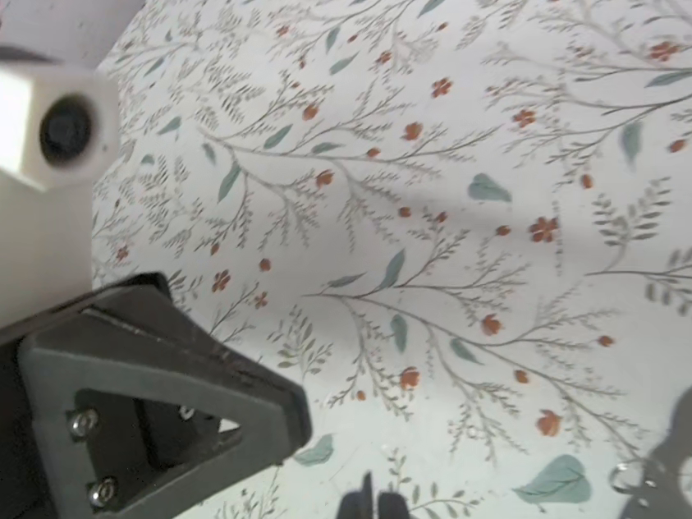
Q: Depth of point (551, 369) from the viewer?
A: ~10.9 in
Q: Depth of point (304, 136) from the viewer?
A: ~17.6 in
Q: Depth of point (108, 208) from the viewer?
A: ~21.2 in
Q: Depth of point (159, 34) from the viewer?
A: ~26.0 in
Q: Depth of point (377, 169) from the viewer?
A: ~15.5 in
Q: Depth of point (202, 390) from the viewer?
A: ~6.0 in
